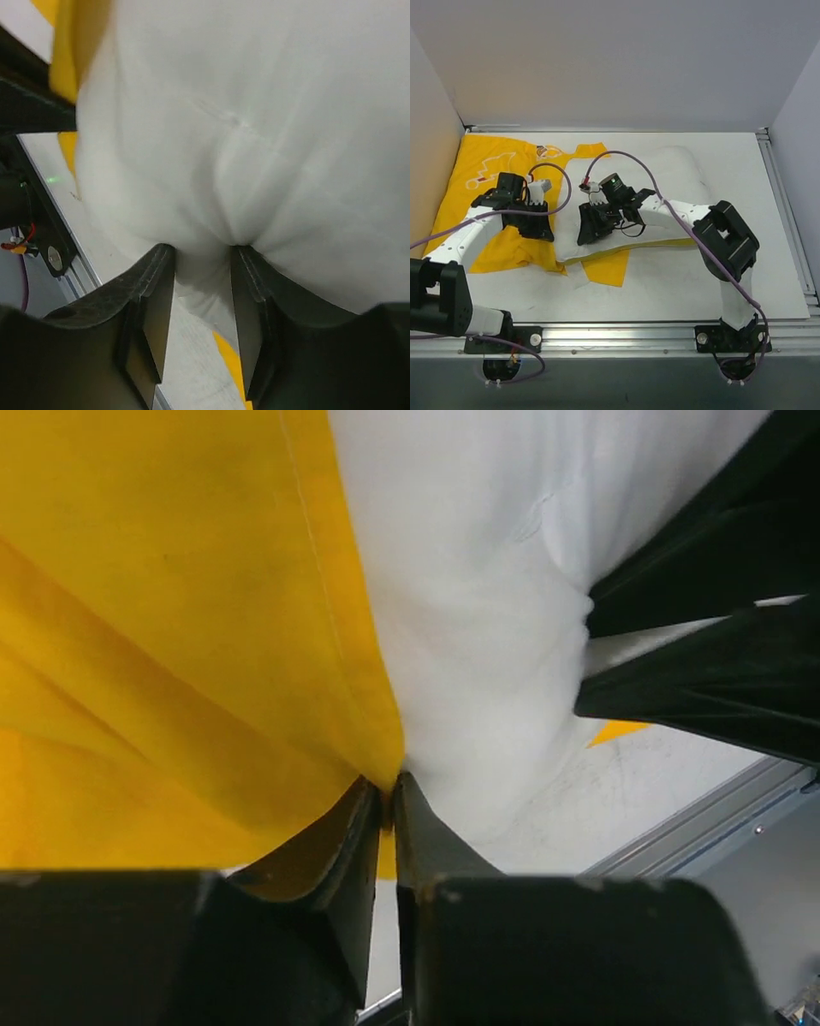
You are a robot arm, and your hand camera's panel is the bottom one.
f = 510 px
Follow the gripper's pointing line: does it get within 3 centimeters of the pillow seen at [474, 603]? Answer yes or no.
No
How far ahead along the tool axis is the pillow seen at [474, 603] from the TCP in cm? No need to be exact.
About 3 centimeters.
